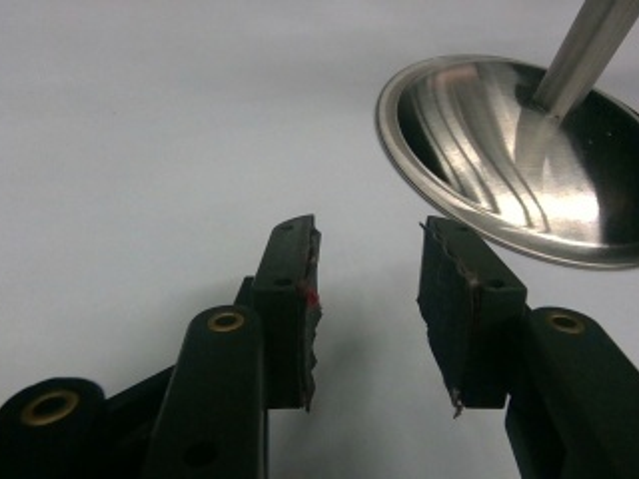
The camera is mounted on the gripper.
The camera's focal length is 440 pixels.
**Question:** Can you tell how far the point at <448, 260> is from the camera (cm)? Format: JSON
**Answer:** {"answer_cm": 8.3}

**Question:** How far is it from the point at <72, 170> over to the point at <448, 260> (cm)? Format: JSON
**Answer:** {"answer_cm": 13.9}

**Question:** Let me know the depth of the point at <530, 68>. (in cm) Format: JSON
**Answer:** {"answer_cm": 22.8}

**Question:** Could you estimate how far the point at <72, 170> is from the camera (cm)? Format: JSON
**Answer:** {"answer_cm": 15.7}

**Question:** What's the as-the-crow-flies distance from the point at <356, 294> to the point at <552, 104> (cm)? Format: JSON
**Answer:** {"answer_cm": 11.4}

